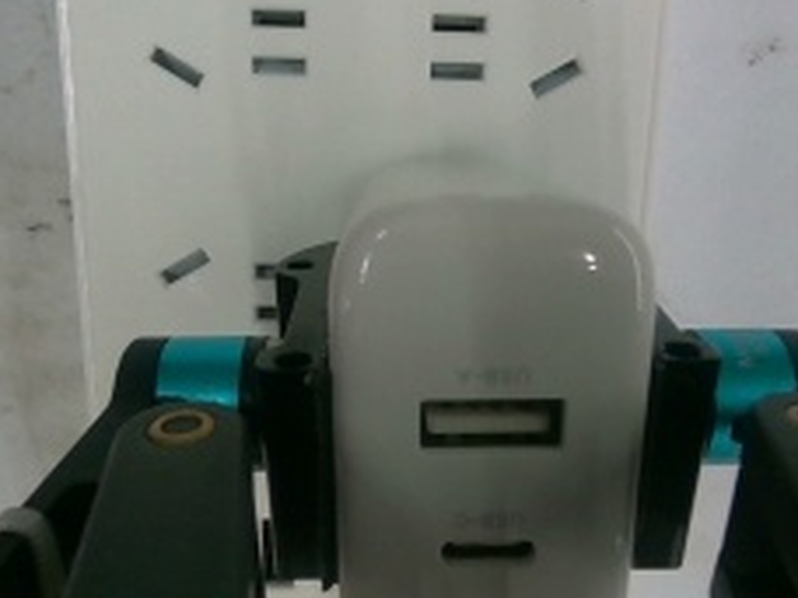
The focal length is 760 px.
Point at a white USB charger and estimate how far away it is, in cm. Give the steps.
Location: (491, 452)
Endpoints: (334, 440), (638, 440)
Apparent size = 638 - 334 = 304 px
True size ~ 3.3 cm
Depth = focal length * true size / apparent size = 760 * 3.3 / 304 = 8.2 cm
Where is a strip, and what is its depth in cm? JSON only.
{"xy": [180, 152], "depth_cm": 10.6}
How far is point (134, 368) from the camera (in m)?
0.089
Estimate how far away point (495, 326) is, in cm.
7.8
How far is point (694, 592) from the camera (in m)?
0.158
